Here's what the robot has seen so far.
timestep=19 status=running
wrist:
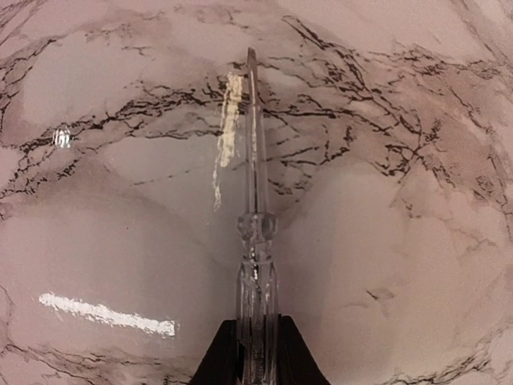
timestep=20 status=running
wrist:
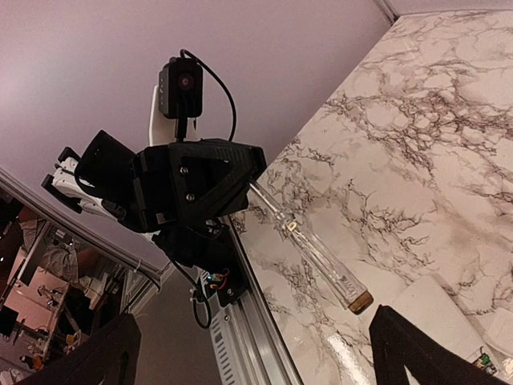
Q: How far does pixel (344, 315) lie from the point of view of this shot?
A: About 0.291 m.
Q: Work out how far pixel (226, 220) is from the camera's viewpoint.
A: About 0.642 m.
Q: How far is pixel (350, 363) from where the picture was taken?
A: About 0.247 m.
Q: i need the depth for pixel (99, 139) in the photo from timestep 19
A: About 0.093 m.
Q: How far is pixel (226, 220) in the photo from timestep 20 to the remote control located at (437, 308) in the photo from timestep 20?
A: About 0.499 m.
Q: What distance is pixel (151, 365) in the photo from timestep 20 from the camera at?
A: About 0.519 m.
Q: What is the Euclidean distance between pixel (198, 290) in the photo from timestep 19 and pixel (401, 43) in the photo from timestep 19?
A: About 0.131 m.
